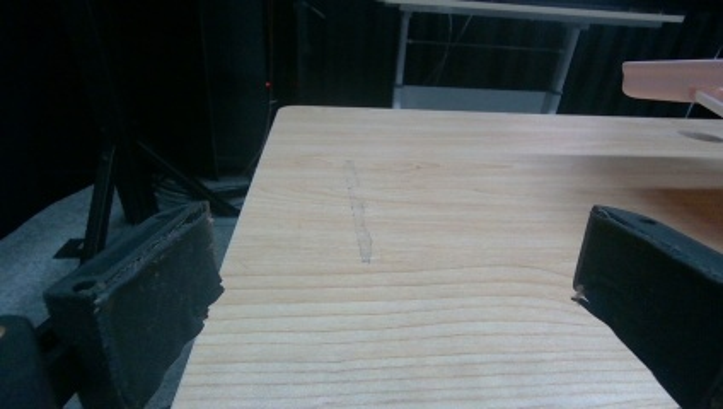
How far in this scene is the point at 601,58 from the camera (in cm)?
148.8

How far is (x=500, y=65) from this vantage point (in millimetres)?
1439

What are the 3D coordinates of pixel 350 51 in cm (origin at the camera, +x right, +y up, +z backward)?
(-4.2, 56.6, -136.7)

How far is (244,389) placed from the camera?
0.455ft

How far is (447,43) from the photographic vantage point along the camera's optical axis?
54.23 inches

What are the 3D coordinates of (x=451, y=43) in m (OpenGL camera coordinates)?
(0.333, 0.604, -1.378)

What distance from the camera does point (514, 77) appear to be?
4.795 ft

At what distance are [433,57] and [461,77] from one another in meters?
0.140

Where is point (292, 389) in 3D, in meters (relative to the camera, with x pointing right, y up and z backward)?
(-0.026, -0.070, -0.140)

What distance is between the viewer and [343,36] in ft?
4.404

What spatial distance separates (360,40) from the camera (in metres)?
1.348

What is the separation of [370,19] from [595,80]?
972mm

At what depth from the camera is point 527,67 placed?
4.748 feet

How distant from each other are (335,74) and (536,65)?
31.05 inches

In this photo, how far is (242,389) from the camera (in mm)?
139
